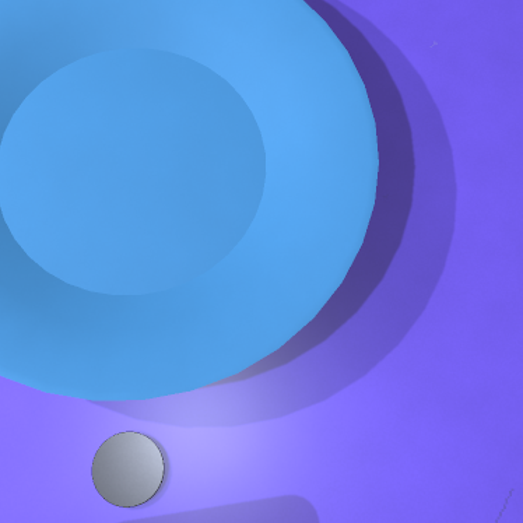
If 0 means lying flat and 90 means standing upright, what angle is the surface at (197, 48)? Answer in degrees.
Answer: 25 degrees.
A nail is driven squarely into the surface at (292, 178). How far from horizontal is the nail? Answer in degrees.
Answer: 65 degrees.
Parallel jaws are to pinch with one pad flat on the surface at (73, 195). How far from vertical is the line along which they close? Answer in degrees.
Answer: 0 degrees.
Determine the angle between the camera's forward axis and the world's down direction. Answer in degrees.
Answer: 17 degrees.
